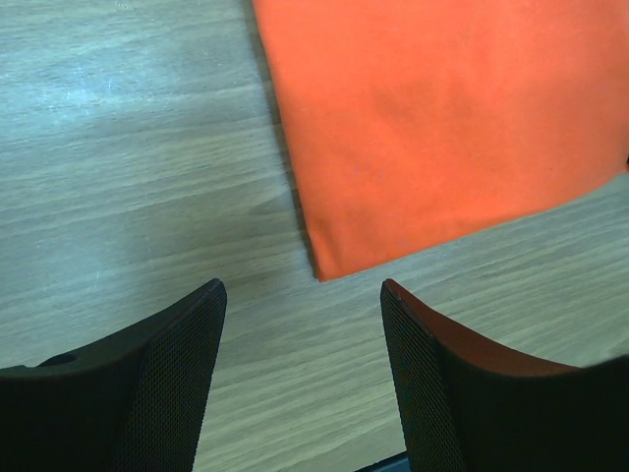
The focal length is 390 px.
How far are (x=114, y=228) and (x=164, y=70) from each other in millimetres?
69

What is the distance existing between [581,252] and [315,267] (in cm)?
18.5

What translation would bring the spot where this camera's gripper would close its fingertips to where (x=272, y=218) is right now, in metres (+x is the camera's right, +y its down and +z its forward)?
(-0.015, -0.029, 0.034)

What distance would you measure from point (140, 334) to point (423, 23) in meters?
0.163

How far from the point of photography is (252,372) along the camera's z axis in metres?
0.202

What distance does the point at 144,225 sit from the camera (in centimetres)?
16.7

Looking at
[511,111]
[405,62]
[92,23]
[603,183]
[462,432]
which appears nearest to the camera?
[462,432]

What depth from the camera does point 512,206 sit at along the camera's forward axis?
20.1cm

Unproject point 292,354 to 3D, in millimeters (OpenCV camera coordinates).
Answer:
(-13, 61, 207)

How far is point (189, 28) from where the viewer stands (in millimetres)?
152

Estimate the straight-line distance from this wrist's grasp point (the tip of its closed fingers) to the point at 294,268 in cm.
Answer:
4.5

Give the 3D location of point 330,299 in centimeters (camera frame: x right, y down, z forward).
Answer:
(0.7, 3.1, 20.5)

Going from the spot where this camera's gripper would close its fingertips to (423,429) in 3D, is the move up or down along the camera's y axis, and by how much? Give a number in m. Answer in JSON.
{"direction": "down", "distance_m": 0.027}

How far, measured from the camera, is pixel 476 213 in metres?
0.197

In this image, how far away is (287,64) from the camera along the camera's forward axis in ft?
0.515

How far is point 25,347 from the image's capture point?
16.5 centimetres

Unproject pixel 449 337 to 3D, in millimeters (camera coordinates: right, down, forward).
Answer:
(30, 22, 88)

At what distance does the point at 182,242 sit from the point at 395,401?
0.530ft

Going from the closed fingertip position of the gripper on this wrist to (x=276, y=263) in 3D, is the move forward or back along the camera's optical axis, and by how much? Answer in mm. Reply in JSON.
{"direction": "forward", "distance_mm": 41}

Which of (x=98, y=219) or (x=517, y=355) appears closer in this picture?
(x=517, y=355)

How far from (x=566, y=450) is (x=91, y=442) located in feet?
0.230

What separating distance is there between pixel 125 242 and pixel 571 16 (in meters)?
0.234

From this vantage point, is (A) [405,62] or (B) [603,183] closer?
(A) [405,62]

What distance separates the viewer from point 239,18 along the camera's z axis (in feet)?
0.512

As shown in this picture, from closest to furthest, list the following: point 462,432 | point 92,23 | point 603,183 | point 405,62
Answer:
point 462,432 < point 92,23 < point 405,62 < point 603,183

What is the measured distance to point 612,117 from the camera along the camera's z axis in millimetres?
207
